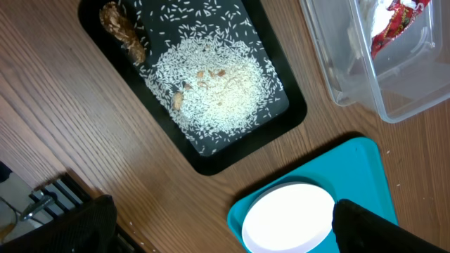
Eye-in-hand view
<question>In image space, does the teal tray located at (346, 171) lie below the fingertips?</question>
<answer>no</answer>
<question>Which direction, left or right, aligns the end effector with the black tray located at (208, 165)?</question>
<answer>left</answer>
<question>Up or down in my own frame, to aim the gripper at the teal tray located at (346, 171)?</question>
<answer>down</answer>
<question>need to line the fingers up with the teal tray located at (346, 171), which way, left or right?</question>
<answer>right</answer>
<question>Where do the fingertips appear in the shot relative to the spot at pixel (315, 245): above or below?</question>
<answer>above</answer>
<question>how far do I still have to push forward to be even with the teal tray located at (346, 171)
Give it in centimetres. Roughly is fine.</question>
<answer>around 28 centimetres</answer>
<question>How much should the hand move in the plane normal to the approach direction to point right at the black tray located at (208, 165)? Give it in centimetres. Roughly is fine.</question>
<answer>left by 3 centimetres / down by 14 centimetres</answer>
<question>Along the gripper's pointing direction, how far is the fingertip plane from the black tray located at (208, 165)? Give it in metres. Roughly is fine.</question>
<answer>around 0.23 metres</answer>
